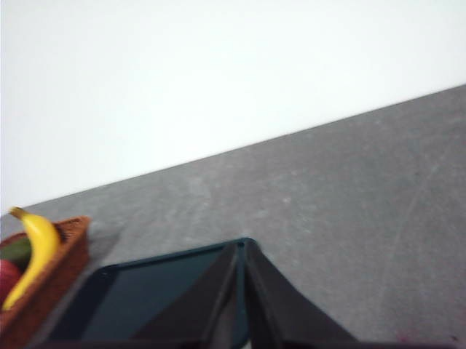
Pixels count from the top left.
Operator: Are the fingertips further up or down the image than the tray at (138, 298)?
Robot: up
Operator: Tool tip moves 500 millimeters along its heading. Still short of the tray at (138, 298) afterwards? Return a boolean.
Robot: false
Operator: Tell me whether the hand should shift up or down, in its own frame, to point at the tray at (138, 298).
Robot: down
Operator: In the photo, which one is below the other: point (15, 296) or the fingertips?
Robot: point (15, 296)
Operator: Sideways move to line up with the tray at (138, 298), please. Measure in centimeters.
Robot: left: 12.8
